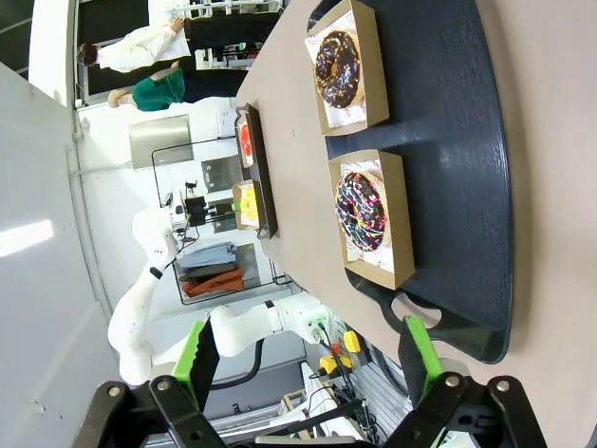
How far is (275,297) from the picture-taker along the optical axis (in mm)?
4568

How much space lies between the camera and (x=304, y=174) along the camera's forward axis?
25.27 inches

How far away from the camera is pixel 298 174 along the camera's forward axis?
0.674m

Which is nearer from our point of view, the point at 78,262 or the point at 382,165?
the point at 382,165

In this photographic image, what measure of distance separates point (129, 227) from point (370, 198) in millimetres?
4305

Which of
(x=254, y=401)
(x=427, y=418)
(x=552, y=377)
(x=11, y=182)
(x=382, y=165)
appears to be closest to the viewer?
(x=427, y=418)

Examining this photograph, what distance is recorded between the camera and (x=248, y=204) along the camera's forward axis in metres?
1.023

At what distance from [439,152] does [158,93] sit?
9.535 ft

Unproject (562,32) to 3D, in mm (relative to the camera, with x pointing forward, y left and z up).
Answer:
(142, -162, 119)

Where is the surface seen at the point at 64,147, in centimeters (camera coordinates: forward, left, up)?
(336.5, 278.5, 91.9)

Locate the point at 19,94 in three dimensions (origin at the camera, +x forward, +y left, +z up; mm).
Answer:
(2221, 2531, 1188)

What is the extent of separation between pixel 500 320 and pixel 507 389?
7.73 inches

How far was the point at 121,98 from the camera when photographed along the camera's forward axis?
2670 millimetres

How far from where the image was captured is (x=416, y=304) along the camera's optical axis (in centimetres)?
35.8

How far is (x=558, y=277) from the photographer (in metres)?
0.188

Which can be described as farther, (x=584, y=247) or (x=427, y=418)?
(x=584, y=247)

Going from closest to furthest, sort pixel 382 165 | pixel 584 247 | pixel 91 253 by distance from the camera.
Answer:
pixel 584 247, pixel 382 165, pixel 91 253

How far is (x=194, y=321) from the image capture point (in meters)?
4.384

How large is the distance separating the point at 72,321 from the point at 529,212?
372.1 centimetres

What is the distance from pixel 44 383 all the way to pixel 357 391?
2472mm

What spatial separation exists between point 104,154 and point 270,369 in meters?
3.685

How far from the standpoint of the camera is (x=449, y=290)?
0.996ft

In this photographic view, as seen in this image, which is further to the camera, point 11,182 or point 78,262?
point 78,262
